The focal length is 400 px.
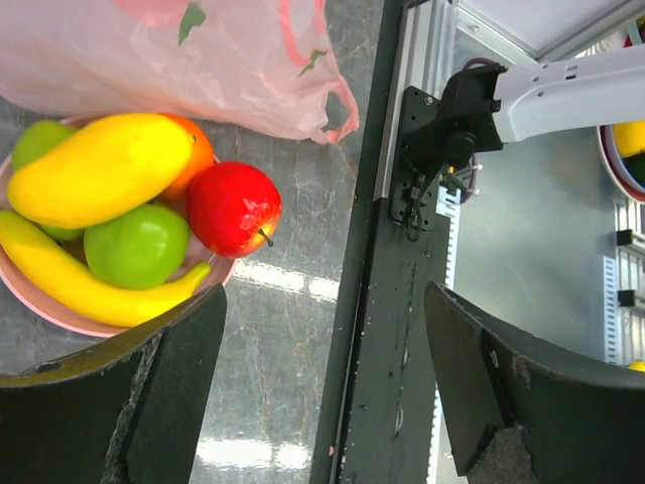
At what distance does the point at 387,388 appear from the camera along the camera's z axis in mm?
455

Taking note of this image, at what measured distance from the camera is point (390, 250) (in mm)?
492

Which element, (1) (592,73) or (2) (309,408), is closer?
(1) (592,73)

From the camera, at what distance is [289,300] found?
1.389 feet

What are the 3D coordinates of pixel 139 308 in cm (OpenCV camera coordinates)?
(-15.4, 5.3, 32.1)

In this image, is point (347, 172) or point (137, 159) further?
point (347, 172)

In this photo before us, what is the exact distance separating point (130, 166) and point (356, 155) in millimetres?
295

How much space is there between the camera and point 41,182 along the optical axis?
24.4 centimetres

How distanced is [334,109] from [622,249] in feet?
2.027

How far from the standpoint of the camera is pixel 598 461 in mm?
58

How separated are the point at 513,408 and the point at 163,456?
0.080m

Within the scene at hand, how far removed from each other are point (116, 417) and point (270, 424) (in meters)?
0.351

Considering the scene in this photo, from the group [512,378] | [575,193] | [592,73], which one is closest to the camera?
[512,378]

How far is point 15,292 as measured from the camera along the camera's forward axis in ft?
0.968

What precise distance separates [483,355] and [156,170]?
25.0 cm

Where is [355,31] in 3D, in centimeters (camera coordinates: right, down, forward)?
(3.6, -28.7, 53.2)

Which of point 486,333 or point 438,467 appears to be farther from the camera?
point 438,467

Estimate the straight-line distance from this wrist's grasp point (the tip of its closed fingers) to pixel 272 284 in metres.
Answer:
0.275

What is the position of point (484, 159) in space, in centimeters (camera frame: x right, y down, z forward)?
(23.7, -12.8, 60.0)

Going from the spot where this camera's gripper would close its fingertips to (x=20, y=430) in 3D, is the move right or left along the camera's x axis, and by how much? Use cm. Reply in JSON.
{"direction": "left", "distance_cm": 3.9}

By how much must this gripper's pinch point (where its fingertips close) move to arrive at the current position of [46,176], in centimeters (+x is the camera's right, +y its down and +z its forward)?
(-17.5, -6.0, 9.5)

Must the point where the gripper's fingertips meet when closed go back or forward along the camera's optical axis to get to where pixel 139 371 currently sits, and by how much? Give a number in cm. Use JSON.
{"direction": "back", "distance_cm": 6.8}

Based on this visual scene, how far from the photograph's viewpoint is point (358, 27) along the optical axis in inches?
21.10

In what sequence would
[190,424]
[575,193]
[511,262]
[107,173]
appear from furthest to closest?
1. [575,193]
2. [511,262]
3. [107,173]
4. [190,424]

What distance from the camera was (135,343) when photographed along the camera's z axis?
0.089 m

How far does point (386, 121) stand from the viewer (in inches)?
21.05
